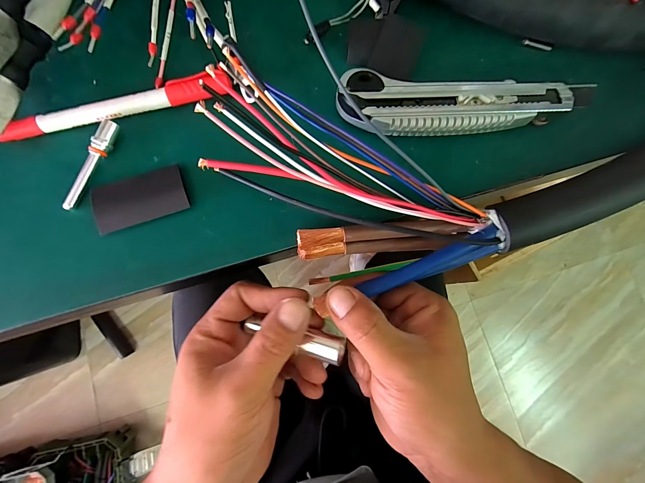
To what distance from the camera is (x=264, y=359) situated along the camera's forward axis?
0.528 ft

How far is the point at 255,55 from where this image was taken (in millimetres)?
209

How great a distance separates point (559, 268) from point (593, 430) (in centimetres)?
54.4

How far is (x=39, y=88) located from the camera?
189 mm

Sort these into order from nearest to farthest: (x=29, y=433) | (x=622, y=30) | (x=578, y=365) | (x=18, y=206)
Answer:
(x=18, y=206)
(x=622, y=30)
(x=29, y=433)
(x=578, y=365)

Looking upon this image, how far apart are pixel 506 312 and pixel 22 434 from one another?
1521 mm

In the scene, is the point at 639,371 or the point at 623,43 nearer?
the point at 623,43

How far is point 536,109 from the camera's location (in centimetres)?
19.5

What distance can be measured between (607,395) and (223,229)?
144.1cm

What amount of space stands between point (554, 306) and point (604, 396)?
354 mm

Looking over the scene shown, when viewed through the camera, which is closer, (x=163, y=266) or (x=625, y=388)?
(x=163, y=266)

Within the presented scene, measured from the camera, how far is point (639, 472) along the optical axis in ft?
3.245

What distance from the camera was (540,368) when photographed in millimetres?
1000

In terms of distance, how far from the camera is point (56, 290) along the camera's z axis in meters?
0.177

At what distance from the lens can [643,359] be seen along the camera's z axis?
1.043 meters

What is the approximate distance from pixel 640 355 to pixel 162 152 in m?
1.528

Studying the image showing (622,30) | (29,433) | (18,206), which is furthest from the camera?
(29,433)

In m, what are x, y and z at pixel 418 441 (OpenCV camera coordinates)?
(0.051, 0.107, 0.164)

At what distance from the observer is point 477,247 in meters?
0.187

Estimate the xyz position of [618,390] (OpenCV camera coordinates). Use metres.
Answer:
(1.005, 0.506, 1.035)

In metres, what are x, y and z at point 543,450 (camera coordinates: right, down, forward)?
(0.705, 0.667, 0.973)

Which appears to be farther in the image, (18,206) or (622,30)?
(622,30)

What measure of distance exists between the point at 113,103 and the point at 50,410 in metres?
1.122
